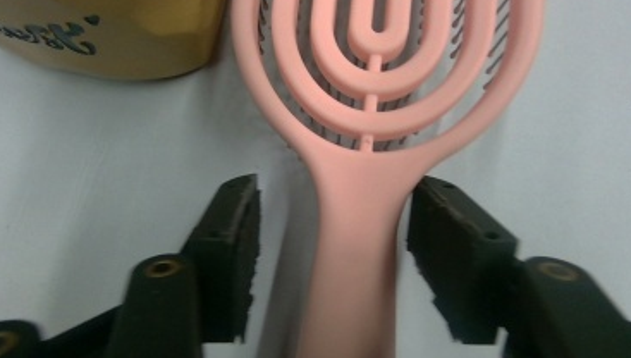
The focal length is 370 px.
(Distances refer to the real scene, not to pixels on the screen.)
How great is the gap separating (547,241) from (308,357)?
3.50 inches

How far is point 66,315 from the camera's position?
11.0 centimetres

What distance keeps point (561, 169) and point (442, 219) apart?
0.07 meters

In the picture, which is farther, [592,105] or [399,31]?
[592,105]

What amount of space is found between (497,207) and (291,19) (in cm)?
8.7

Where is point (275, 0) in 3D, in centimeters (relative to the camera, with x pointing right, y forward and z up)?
(-0.9, 8.3, 4.0)

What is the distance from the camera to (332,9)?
3.31 inches

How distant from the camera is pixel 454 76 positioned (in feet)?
0.30

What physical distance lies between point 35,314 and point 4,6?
0.09 metres

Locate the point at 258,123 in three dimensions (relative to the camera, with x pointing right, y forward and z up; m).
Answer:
(-0.019, 0.122, 0.018)

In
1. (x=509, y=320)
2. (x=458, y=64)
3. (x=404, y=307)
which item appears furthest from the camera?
(x=404, y=307)

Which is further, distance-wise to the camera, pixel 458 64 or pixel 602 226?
pixel 602 226

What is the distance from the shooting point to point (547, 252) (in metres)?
0.12

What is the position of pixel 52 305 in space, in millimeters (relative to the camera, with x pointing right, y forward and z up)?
(-80, 110, -39)

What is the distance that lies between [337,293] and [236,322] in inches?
0.83

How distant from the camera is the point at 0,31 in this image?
3.54 inches

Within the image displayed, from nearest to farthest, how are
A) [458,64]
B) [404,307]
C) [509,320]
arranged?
[509,320] → [458,64] → [404,307]

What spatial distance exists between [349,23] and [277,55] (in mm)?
18

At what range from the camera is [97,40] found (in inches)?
3.55

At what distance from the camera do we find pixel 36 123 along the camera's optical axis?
119mm

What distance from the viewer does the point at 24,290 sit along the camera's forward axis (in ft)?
0.36

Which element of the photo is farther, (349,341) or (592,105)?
(592,105)

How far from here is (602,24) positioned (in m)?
0.13
